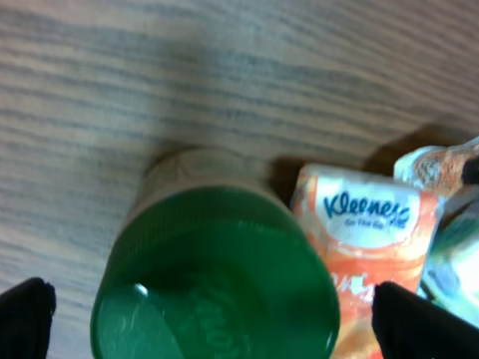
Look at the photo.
Query: Could you work out how far sideways the hand has to go to line up with the orange Kleenex pack at (367, 215)? Round it.
Result: 2 inches right
